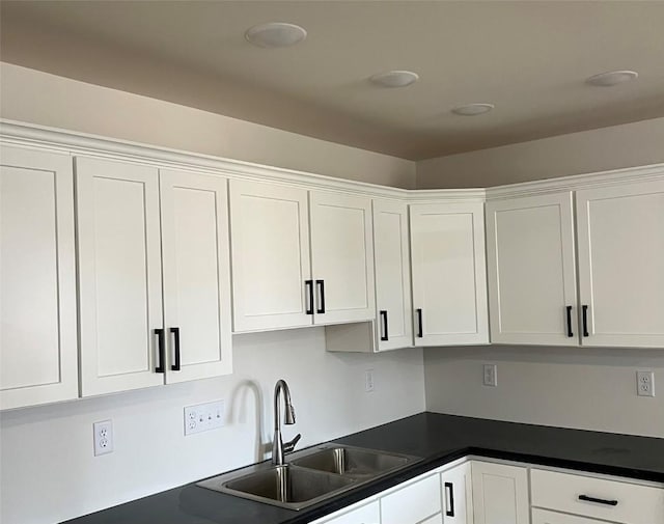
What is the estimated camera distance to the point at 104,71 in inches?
90.9

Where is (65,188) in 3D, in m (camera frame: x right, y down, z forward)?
(-0.82, -0.23, 2.00)

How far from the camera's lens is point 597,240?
312 cm

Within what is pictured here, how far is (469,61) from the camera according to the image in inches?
92.0

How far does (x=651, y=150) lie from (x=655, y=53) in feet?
3.58

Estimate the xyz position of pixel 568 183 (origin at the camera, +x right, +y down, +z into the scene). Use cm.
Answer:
(116, -39, 320)

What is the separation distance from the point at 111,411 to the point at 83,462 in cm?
20

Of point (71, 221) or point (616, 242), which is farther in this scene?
point (616, 242)

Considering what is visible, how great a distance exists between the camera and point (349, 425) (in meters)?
3.50

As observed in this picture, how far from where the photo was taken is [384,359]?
379 centimetres

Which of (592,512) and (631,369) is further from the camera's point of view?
(631,369)

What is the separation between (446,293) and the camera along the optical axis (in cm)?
347

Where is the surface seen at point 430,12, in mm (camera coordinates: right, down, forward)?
(288, -731, 1904)

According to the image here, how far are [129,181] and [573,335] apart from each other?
2.21 m

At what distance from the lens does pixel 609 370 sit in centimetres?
339

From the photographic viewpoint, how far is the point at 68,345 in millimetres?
1985

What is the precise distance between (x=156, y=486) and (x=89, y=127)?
1412mm

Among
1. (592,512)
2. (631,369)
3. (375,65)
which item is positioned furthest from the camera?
(631,369)

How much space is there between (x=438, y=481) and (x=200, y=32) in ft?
7.14

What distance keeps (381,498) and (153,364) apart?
110 centimetres

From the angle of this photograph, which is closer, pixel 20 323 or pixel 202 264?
pixel 20 323

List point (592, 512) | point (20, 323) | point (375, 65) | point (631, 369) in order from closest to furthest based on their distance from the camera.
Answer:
1. point (20, 323)
2. point (375, 65)
3. point (592, 512)
4. point (631, 369)

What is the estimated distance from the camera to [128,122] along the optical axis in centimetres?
255
